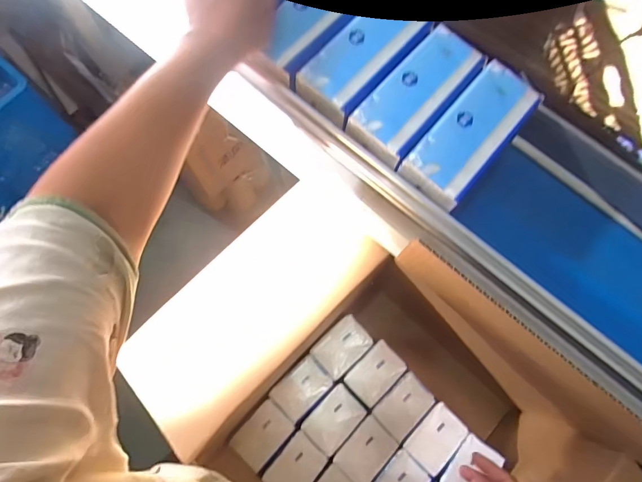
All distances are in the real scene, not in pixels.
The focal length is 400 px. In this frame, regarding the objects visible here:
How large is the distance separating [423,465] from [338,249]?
346 mm

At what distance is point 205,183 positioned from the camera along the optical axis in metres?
1.047

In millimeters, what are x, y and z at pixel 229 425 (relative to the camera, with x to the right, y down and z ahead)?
(-135, 274, 587)

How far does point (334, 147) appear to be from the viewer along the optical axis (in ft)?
1.328

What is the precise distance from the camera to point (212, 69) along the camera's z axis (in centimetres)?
32.0

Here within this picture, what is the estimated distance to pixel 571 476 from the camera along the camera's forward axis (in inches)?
19.70

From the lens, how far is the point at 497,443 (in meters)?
0.677

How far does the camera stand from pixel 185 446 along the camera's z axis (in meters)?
0.464

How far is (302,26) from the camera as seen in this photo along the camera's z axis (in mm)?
385

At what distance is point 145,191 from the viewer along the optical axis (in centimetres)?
28.4

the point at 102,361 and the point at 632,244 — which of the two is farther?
the point at 632,244

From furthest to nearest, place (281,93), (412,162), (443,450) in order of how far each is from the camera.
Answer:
1. (443,450)
2. (281,93)
3. (412,162)

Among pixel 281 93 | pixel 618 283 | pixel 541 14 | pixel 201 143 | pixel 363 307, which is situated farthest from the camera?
pixel 541 14

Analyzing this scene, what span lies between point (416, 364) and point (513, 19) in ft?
3.621

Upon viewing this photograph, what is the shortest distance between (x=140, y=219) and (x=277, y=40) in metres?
0.215

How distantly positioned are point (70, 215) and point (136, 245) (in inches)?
2.40

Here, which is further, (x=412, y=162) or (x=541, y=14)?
(x=541, y=14)

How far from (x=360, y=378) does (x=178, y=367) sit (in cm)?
27.1

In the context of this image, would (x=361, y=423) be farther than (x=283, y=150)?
Yes

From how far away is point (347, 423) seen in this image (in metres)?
0.602

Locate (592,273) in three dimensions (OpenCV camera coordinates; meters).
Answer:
(0.321, 0.038, 0.467)

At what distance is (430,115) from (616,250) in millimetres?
271

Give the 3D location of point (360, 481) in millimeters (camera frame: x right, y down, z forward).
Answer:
(58, 356, 586)
